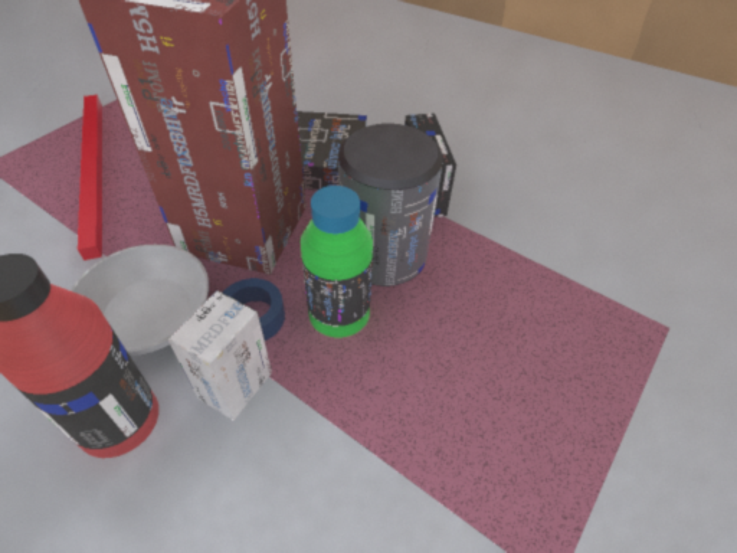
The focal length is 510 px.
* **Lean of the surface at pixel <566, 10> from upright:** 0°
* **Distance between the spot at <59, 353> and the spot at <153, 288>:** 16 centimeters
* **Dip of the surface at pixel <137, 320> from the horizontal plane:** 0°
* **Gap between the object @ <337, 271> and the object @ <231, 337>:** 5 centimeters
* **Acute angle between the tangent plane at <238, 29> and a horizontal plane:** 90°
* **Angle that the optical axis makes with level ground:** 50°
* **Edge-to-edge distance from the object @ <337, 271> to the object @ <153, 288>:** 7 centimeters
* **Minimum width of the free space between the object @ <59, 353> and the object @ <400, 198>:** 17 centimeters
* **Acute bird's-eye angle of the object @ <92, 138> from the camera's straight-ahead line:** 20°
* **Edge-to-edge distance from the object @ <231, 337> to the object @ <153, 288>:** 3 centimeters
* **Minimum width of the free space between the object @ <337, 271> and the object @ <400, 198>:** 1 centimeter
